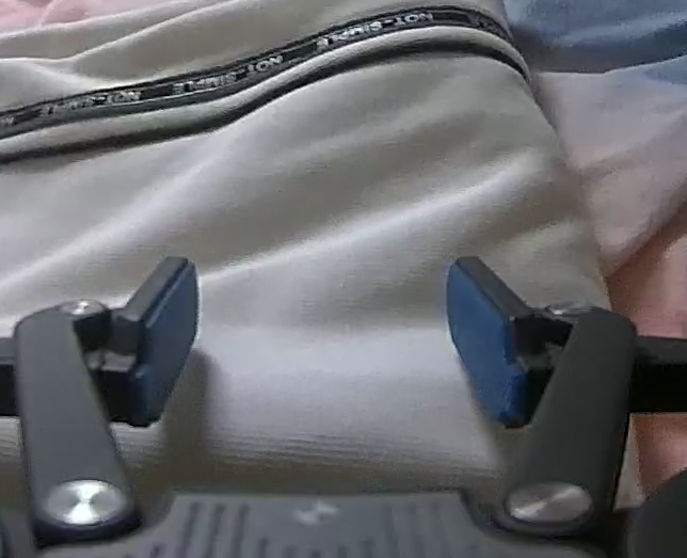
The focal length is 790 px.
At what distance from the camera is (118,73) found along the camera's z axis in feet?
0.969

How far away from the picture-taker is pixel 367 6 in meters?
0.272

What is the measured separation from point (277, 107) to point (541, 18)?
13.4 centimetres

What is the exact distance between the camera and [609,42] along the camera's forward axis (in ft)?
0.949

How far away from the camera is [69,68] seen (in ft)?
0.984

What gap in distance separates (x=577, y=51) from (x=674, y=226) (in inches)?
4.21

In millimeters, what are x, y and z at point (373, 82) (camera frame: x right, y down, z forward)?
(9, -59, 237)

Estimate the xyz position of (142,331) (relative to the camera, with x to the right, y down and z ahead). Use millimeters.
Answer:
(-27, 8, 108)

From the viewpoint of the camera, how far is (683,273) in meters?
0.208

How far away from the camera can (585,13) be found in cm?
30.3

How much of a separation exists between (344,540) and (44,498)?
1.01 inches

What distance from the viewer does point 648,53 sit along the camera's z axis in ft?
0.937

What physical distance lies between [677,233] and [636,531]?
0.579ft

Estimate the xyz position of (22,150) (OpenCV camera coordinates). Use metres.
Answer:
(-0.116, -0.043, 0.271)

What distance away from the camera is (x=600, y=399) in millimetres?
80

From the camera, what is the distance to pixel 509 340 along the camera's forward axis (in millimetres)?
107
